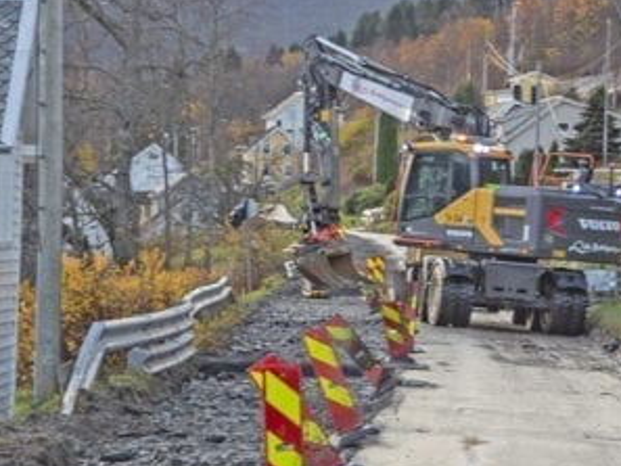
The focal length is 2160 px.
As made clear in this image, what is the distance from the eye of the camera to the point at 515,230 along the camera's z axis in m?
38.8

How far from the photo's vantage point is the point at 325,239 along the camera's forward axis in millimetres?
45577

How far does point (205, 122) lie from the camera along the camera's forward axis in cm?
6248

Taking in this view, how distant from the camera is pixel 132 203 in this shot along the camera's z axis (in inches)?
2039

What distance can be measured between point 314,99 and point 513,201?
6439mm

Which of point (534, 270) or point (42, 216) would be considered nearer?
point (42, 216)

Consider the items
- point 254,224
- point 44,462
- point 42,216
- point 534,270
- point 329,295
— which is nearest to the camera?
point 44,462

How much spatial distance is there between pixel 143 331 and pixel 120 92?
86.6 feet

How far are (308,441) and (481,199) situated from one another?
21402mm

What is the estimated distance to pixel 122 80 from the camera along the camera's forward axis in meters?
52.4

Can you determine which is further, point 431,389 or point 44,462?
point 431,389

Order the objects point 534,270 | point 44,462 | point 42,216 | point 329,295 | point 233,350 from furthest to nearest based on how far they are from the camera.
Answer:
1. point 329,295
2. point 534,270
3. point 233,350
4. point 42,216
5. point 44,462

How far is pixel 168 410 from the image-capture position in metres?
23.8

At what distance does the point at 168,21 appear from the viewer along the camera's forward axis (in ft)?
176

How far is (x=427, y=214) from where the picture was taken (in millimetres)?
40908

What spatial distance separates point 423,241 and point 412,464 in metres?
22.1

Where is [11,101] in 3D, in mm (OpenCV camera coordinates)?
(-4066, -1792, 29866)

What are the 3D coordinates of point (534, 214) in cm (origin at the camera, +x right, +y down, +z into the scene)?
(402, -34, 3868)

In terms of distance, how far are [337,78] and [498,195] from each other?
20.0 feet

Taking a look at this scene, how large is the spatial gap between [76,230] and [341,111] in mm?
8322

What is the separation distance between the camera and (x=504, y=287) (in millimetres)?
39054

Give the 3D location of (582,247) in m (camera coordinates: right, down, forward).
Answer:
(4.89, 0.26, 38.66)

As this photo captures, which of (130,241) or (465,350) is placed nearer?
(465,350)
